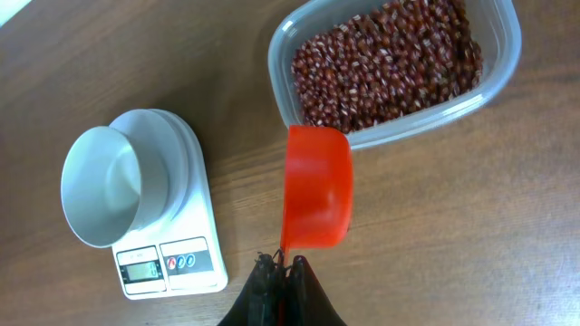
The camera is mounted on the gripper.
From the camera's viewpoint, is point column 414, row 106 closer in than point column 72, row 166? Format: JSON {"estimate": true}
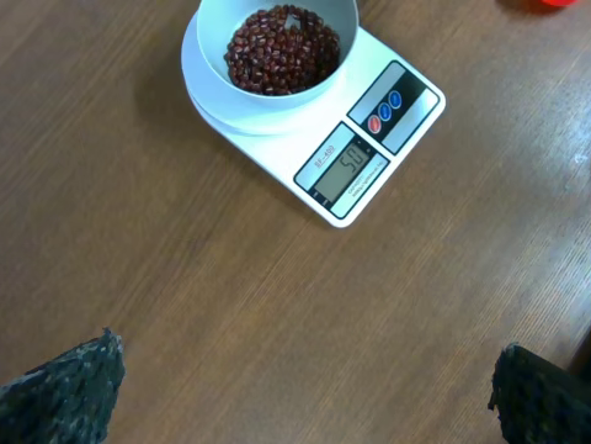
From the camera's viewpoint, is point column 530, row 363 closer in than point column 238, row 80? Format: JSON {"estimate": true}
